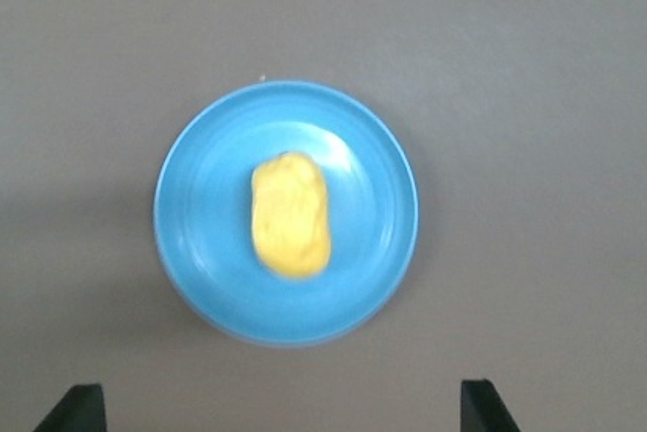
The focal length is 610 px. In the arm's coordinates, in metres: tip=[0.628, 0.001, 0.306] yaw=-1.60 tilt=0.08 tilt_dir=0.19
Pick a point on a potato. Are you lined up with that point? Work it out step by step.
Potato: pixel (292, 217)
Where the gripper would land: (311, 242)
Error right in the picture ≈ -0.014 m
Error up in the picture ≈ 0.019 m
Picture right, in the arm's axes = (cos(yaw), sin(yaw)) = (cos(-1.60), sin(-1.60)) = (-0.029, -1.000)
Picture up, in the arm's axes = (-sin(yaw), cos(yaw)) = (1.000, -0.029)
Move = error right × picture right + error up × picture up = -0.014 × (-0.029, -1.000) + 0.019 × (1.000, -0.029) = (0.019, 0.013) m
Goal = tip + move = (0.628, 0.001) + (0.019, 0.013) = (0.647, 0.014) m
Length of the move = √(0.019² + 0.013²) = 0.023 m
Lined up (within 0.02 m)? 0.023 ≥ 0.02, so no
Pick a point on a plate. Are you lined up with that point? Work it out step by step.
Plate: pixel (195, 265)
Where the gripper would land: (311, 242)
Error right in the picture ≈ -0.090 m
Error up in the picture ≈ -0.021 m
Picture right, in the arm's axes = (cos(yaw), sin(yaw)) = (cos(-1.60), sin(-1.60)) = (-0.029, -1.000)
Picture up, in the arm's axes = (-sin(yaw), cos(yaw)) = (1.000, -0.029)
Move = error right × picture right + error up × picture up = -0.090 × (-0.029, -1.000) + (-0.021) × (1.000, -0.029) = (-0.018, 0.091) m
Goal = tip + move = (0.628, 0.001) + (-0.018, 0.091) = (0.610, 0.092) m
Length of the move = √((-0.018)² + 0.091²) = 0.093 m
Lined up (within 0.02 m)? 0.093 ≥ 0.02, so no
